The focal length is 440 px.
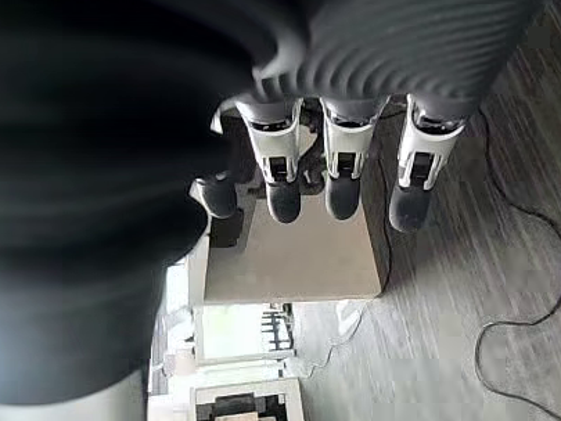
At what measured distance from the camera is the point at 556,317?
83.5cm

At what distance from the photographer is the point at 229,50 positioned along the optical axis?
7.2cm

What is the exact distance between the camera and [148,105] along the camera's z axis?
0.065 metres

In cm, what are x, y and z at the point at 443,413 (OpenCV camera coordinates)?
(48.0, 59.6, 117.7)

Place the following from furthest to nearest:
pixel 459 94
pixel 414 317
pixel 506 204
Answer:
pixel 414 317
pixel 506 204
pixel 459 94

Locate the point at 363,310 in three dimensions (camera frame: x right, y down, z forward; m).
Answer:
(0.343, 0.417, 1.727)

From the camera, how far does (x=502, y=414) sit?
959 mm

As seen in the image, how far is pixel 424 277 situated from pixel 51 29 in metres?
1.357

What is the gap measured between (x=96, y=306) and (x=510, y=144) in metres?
1.091

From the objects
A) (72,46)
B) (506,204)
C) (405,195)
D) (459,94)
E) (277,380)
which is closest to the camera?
(72,46)

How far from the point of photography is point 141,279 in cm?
7.0

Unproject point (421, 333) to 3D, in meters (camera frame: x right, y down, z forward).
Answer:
(0.450, 0.390, 1.311)

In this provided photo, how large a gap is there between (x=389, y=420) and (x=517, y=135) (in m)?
1.082

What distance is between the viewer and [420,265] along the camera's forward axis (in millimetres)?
1326

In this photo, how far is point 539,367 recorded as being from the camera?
868 mm

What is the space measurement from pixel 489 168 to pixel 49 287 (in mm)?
1131

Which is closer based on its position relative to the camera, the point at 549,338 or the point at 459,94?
the point at 459,94

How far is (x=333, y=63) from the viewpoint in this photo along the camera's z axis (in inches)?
3.65

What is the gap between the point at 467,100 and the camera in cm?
10.9

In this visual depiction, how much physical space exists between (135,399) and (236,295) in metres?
1.390

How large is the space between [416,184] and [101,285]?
0.127m

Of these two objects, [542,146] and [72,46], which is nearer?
[72,46]

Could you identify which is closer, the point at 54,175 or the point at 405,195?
the point at 54,175
